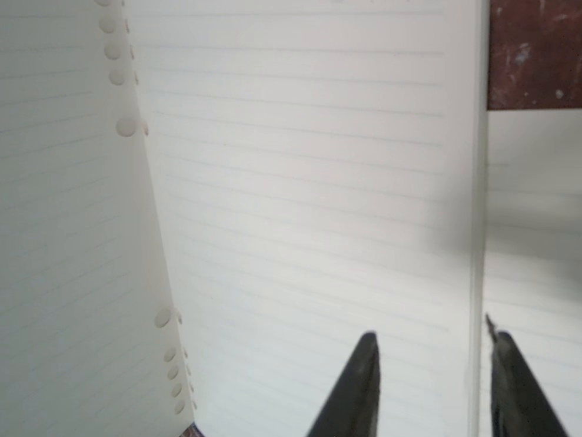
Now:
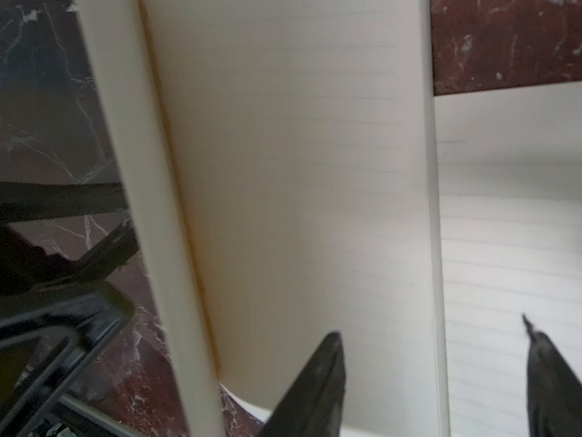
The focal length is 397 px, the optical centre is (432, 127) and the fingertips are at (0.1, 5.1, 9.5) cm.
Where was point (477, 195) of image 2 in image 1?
[530, 229]
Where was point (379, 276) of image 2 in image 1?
[406, 317]
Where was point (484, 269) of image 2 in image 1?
[532, 313]
